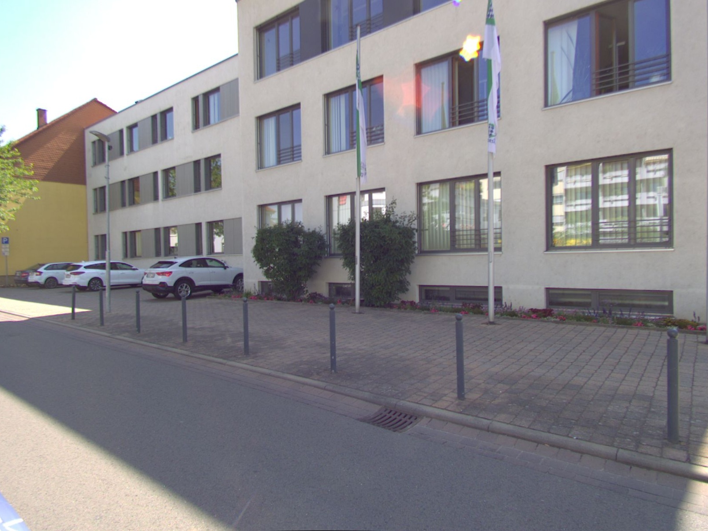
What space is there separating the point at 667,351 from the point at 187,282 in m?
14.4

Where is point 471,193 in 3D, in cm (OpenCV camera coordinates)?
(313, -189, 1206)

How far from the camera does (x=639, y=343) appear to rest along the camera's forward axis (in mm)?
7213

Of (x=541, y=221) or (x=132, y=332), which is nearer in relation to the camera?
(x=132, y=332)

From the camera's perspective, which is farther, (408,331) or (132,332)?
(132,332)

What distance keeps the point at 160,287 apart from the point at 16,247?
1993cm

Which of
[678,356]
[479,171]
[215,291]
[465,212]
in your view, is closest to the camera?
[678,356]

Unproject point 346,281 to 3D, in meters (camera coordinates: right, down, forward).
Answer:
(-0.24, 0.49, 13.97)

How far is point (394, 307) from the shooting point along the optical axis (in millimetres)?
11993

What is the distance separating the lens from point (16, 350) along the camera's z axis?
296 inches

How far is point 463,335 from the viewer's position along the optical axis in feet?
26.7

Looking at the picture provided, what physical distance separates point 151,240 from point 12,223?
10.5 meters

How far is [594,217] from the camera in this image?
10.1 metres

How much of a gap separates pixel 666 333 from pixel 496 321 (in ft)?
8.94

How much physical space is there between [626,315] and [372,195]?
7327 mm

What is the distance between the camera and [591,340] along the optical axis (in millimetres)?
7454

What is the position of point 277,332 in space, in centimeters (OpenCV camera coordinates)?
(-159, 133, 898)

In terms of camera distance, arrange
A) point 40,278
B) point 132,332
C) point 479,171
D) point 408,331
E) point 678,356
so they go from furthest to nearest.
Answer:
point 40,278
point 479,171
point 132,332
point 408,331
point 678,356

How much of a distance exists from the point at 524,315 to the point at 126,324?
30.3 ft

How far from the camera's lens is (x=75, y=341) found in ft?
28.3

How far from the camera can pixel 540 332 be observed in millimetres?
8069

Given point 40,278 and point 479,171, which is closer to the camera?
point 479,171

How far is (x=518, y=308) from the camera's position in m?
10.9
